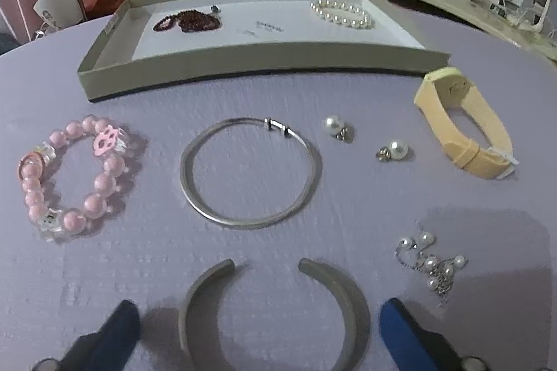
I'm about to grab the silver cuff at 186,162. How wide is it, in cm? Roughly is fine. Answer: 7 cm
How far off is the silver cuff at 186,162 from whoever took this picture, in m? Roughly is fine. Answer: 0.16 m
